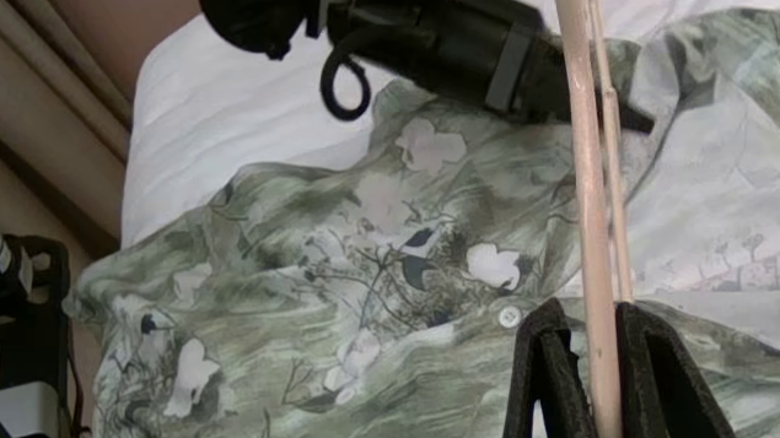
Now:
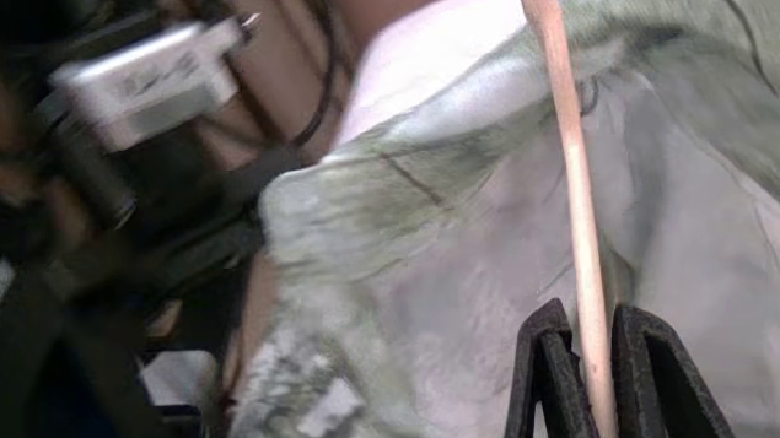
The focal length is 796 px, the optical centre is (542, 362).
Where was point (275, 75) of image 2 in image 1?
[37, 131]
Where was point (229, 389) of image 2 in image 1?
[75, 415]
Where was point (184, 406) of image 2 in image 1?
[37, 435]
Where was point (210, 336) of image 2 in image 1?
[42, 369]
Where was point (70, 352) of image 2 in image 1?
out of view
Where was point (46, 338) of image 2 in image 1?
out of view
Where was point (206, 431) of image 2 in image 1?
out of view
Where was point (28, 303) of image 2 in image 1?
out of view
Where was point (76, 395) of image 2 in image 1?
out of view
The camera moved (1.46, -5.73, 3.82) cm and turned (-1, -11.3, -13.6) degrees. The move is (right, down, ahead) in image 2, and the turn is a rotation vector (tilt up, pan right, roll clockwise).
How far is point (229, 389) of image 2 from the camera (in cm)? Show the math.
In image 1: (75, 415)
Lens distortion: small
Without the rotation = (75, 415) rotated by (1, 11.3, 13.6) degrees = (267, 313)
Shift in y = 313 - 389 = -76 px
Pixels from centre = 313 - 362 = -49 px
Depth = (focal length * move down - pixels from centre * move ahead) / shift = (796 * (-5.73) - (-49) * 3.82) / (-76) = (-4561.08 - (-187.18)) / (-76) = -4373.9 / (-76) = 57.6 cm
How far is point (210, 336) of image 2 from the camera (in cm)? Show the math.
In image 1: (42, 369)
Lens distortion: small
Without the rotation = (42, 369) rotated by (1, 11.3, 13.6) degrees = (250, 266)
Shift in y = 266 - 336 = -70 px
Pixels from centre = 266 - 362 = -96 px
Depth = (focal length * move down - pixels from centre * move ahead) / shift = (796 * (-5.73) - (-96) * 3.82) / (-70) = (-4561.08 - (-366.72)) / (-70) = -4194.36 / (-70) = 59.9 cm
